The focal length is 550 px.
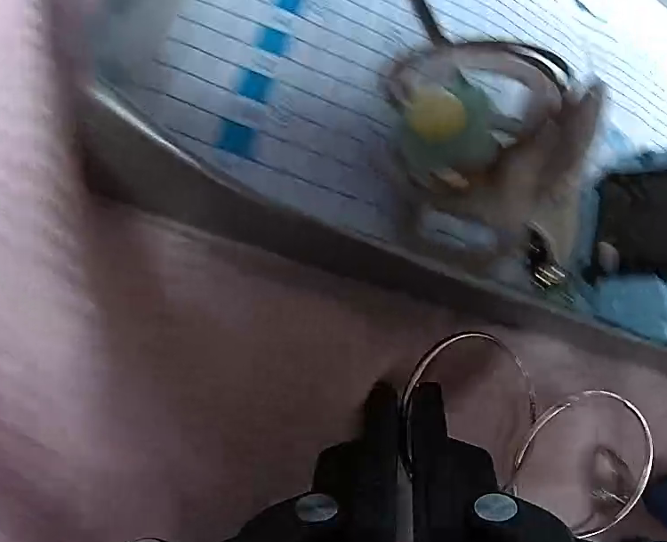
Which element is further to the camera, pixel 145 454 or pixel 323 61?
pixel 323 61

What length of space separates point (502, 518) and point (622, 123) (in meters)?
0.214

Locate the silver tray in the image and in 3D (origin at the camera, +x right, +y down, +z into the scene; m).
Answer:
[235, 194], at (-0.019, -0.014, 0.101)

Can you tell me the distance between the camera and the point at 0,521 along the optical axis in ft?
0.248

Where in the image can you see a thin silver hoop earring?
(468, 361)

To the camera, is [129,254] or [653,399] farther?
[653,399]

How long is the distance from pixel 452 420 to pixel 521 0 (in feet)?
0.659

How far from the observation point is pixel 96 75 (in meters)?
0.096

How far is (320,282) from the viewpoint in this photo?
128mm

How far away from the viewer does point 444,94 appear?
119mm

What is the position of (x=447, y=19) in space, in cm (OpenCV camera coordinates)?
(4.3, -9.8, 19.4)

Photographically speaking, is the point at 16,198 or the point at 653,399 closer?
the point at 16,198

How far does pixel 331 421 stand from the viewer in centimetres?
11.7

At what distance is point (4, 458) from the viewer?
0.267ft

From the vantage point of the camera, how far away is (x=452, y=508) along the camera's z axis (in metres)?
0.080

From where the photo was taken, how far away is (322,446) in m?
0.114

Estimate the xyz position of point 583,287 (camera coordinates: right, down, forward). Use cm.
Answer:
(7.1, 0.5, 14.4)

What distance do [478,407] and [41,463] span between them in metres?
0.102

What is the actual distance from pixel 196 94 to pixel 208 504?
0.101m
